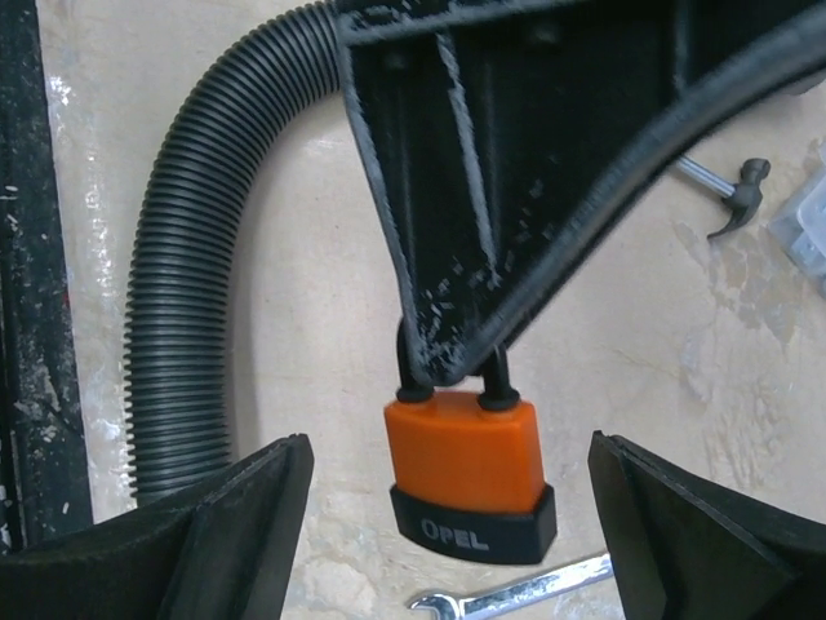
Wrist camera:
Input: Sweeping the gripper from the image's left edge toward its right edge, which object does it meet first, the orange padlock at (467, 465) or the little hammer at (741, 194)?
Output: The orange padlock.
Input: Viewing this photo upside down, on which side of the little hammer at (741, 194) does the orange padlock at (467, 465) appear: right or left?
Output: Right.
